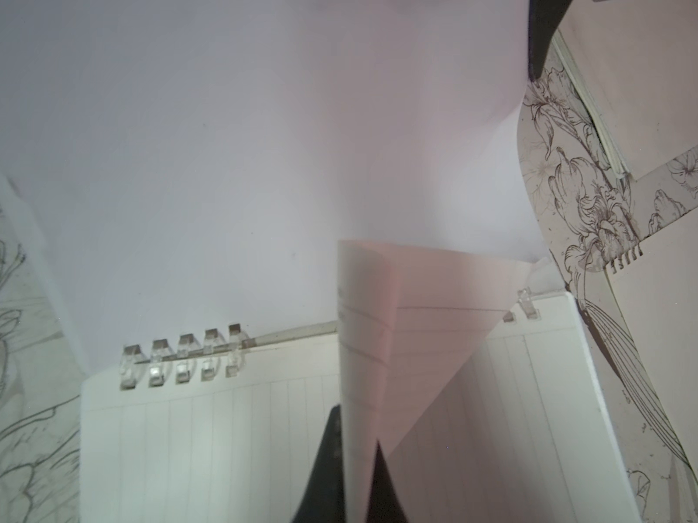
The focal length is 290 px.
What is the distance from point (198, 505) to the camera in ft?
0.390

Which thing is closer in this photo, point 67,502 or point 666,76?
point 67,502

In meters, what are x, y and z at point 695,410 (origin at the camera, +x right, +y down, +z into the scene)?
(0.262, 0.105, 0.226)

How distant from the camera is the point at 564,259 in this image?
212 mm

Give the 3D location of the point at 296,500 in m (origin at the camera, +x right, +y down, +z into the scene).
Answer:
(-0.023, 0.095, 0.127)

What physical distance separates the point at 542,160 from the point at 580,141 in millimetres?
51

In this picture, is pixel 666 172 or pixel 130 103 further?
pixel 666 172

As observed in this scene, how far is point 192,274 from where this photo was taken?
0.429 ft

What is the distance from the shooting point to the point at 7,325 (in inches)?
4.54

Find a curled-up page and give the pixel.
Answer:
(417, 327)

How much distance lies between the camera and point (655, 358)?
0.222 meters

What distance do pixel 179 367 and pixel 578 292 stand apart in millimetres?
251

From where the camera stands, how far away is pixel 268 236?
13.4 centimetres

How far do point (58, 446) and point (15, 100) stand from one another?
13.8 cm

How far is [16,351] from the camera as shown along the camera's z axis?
0.377ft

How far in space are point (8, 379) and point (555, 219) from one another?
0.308m

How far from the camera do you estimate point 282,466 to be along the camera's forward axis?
12.8cm

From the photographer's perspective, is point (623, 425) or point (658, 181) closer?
point (623, 425)
